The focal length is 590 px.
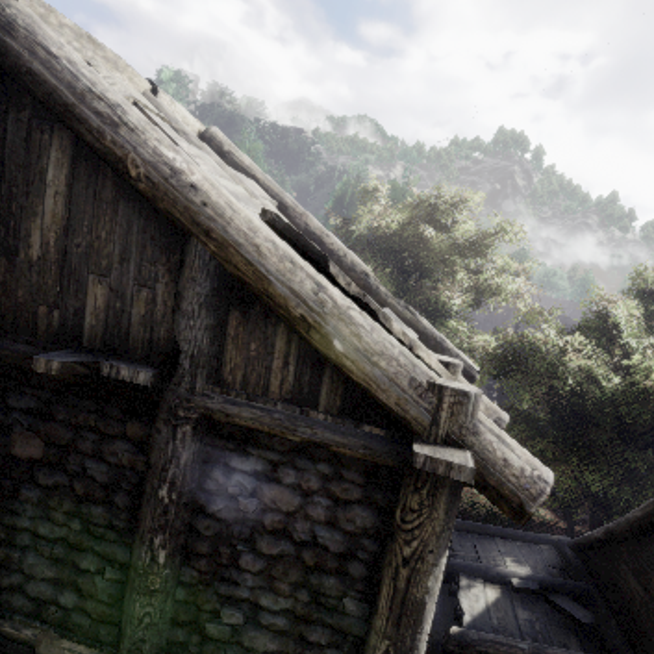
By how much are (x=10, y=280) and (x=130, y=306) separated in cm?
128

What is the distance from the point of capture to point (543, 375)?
44.8 feet

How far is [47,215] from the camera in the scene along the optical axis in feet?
18.5

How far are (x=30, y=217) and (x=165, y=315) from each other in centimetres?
164

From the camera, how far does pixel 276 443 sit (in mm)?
5396

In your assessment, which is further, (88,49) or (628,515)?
(628,515)

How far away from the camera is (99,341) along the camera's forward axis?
18.5ft

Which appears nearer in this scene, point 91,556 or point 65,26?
point 91,556

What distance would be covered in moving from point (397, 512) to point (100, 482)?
2.93 m

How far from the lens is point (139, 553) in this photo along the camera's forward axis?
5400 millimetres

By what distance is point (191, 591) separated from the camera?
546cm

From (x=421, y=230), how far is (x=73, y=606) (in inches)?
637

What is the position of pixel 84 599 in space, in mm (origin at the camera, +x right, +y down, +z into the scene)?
(-2487, 2788, 5638)

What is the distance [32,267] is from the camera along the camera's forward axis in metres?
5.73

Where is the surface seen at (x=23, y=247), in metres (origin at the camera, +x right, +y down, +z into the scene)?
(-2.95, -0.75, 5.73)

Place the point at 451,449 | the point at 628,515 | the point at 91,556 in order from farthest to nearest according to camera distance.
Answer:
the point at 628,515 > the point at 91,556 > the point at 451,449

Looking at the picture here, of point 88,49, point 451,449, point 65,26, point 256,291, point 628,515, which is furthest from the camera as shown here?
point 628,515

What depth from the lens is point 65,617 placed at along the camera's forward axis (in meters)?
5.66

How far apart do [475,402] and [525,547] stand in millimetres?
7863

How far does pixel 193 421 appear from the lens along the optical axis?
5.38m

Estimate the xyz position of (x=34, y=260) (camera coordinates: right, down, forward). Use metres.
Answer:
(-2.84, -0.62, 5.73)

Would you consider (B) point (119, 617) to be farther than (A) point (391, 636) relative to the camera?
Yes

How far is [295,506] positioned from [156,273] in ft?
8.31
